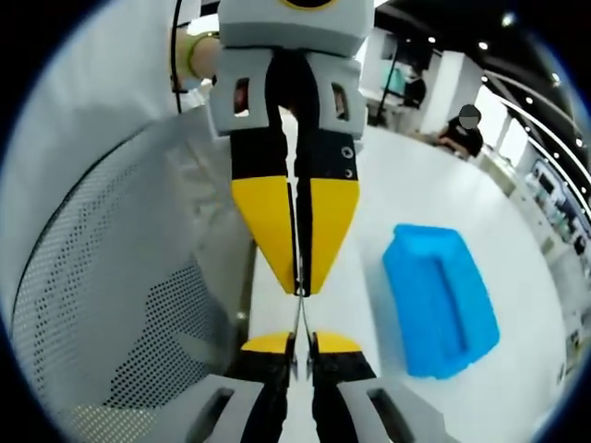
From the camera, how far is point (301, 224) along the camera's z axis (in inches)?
3.17

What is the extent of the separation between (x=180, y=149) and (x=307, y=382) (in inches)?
10.23

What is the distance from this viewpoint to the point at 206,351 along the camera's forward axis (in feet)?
0.46

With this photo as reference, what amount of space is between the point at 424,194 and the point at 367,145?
0.22 meters

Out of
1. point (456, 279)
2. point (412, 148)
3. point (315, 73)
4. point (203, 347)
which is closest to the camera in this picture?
point (315, 73)

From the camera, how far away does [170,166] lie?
0.16 meters

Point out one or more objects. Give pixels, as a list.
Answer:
- tweezers [298,318]

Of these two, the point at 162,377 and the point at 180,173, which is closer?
the point at 162,377

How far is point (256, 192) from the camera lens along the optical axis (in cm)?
6.9

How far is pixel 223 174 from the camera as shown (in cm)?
23.0

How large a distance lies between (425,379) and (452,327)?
0.257 ft

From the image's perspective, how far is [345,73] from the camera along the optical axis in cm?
7.5

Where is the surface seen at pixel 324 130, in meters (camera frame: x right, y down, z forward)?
(0.011, -0.044, 0.074)

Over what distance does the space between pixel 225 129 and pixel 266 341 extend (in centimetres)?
9.8

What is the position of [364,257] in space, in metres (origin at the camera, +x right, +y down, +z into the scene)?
(0.080, 0.027, 0.232)

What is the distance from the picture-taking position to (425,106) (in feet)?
9.02

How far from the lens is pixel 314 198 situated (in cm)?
7.3

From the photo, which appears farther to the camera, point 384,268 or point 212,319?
point 384,268
